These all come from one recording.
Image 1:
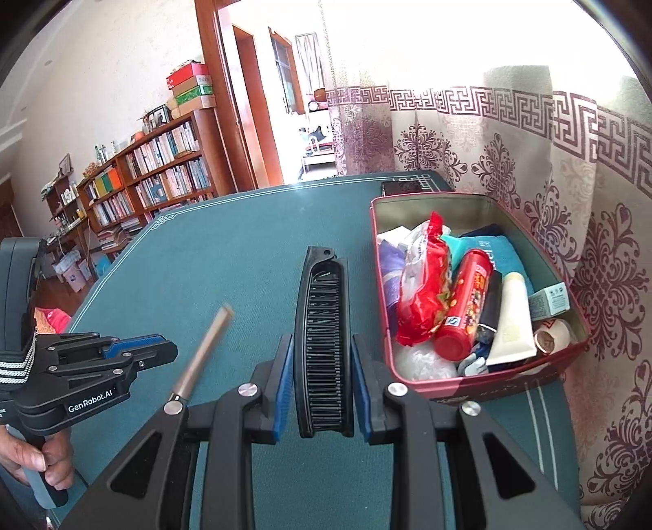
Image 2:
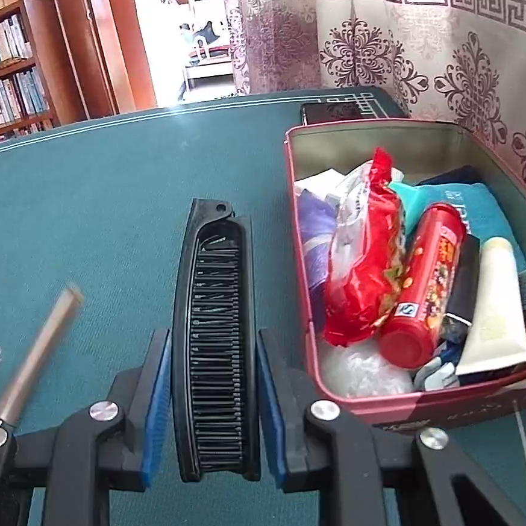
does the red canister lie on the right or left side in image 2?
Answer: right
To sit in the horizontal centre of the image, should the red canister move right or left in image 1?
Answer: left
